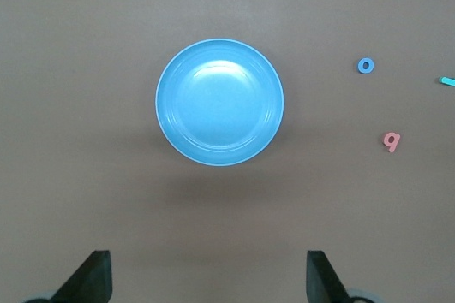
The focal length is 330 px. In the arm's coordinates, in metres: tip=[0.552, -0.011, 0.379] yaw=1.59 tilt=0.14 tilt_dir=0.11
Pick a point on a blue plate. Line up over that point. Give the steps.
Blue plate: at (220, 103)
Going straight down, the gripper lands at: (220, 118)
Gap right in the picture ≈ 0.000 m
Gap up in the picture ≈ 0.024 m
Picture right, in the arm's axes = (cos(yaw), sin(yaw)) = (cos(1.59), sin(1.59)) = (-0.019, 1.000)
Picture up, in the arm's axes = (-sin(yaw), cos(yaw)) = (-1.000, -0.019)
Move = gap right × picture right + gap up × picture up = 0.000 × (-0.019, 1.000) + 0.024 × (-1.000, -0.019) = (-0.024, 0.000) m
New position = tip + move = (0.552, -0.011) + (-0.024, 0.000) = (0.528, -0.011) m
Length of the move = √((-0.024)² + 0.000²) = 0.024 m
Lined up before moving (within 0.02 m)? 0.024 ≥ 0.02, so no
